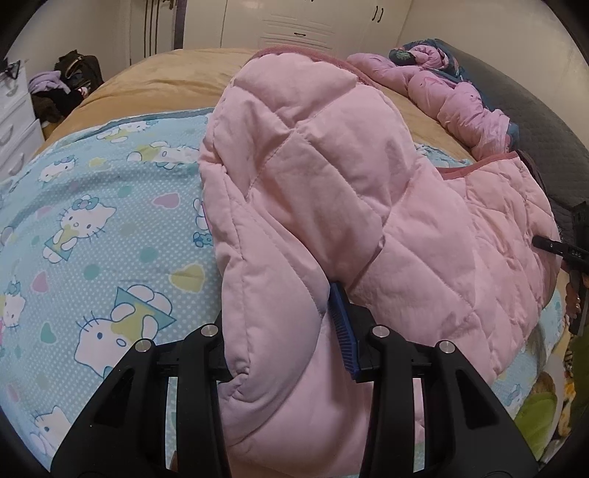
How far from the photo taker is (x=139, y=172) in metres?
0.25

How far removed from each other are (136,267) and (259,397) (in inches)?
7.69

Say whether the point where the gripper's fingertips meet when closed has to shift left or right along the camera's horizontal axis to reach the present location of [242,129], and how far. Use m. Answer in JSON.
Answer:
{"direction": "left", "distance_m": 0.026}

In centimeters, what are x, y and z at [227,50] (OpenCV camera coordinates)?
(-40.2, -110.5, 98.1)

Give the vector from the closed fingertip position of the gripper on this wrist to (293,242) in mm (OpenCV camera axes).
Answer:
(0, -31, -32)

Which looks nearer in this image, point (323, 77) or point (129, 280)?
point (323, 77)

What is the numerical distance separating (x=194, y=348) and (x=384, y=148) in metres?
0.12

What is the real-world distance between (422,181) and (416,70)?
1.39m

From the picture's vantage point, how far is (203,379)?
0.05 meters

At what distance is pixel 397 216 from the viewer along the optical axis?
0.11 metres

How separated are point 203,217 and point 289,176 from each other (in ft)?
0.58

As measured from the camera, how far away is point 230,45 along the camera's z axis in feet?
5.32

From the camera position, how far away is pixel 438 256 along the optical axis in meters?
0.10

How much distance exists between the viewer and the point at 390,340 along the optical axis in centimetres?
6.8

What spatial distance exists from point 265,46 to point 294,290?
8.404 feet

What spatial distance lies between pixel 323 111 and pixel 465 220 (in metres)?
0.11

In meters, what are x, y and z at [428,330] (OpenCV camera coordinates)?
(0.067, 0.048, 0.092)

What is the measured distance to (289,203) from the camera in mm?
100

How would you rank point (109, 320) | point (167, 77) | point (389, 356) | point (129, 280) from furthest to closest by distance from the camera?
point (167, 77) > point (129, 280) > point (109, 320) > point (389, 356)

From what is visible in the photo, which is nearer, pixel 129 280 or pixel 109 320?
pixel 109 320

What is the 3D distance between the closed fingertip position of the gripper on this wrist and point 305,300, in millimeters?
47

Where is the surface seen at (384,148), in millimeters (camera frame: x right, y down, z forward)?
(47, -45, 106)

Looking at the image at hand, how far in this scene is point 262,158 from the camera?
102 mm

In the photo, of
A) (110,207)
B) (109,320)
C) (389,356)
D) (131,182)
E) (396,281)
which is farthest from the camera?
(131,182)

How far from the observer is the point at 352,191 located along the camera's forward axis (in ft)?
0.33

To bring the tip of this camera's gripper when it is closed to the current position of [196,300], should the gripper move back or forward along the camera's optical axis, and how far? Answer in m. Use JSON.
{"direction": "forward", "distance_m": 0.055}

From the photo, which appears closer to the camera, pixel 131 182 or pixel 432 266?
pixel 432 266
